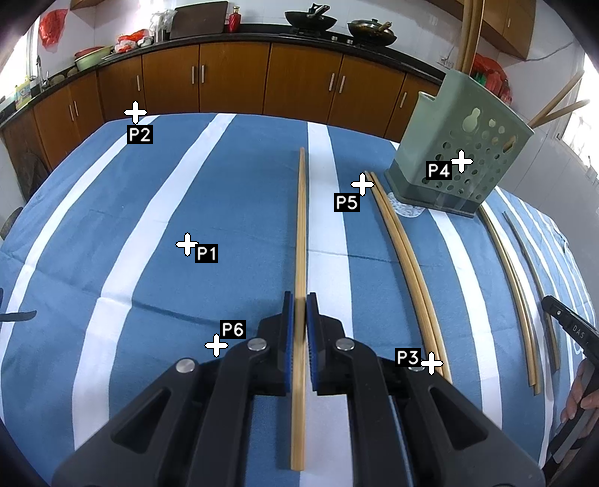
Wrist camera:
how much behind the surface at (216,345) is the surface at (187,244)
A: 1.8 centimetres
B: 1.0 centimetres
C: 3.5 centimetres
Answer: C
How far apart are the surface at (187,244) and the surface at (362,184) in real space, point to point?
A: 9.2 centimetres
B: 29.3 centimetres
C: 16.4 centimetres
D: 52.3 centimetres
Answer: C
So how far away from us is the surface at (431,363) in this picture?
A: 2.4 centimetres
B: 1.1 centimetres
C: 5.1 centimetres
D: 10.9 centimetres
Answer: D
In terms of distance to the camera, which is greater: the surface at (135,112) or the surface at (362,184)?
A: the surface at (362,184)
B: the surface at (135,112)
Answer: B
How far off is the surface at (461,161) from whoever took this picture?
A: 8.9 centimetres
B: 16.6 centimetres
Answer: B
